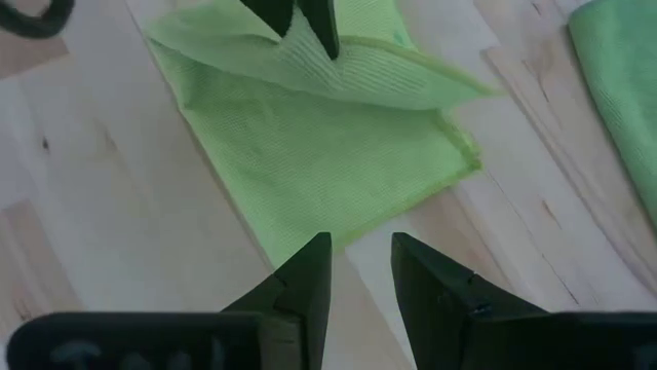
**Question:** What lateral correction lines the TCP up with the green towel at pixel x=334, y=143, in cm? Just the number. Count left as positive.
**Answer:** +0.9

**Question:** Question for the scene: gripper goes 20 cm ahead in its facing direction — is the green towel at pixel x=334, y=143 still beyond it? Write 1 for yes and 0 for no.
**Answer:** 0

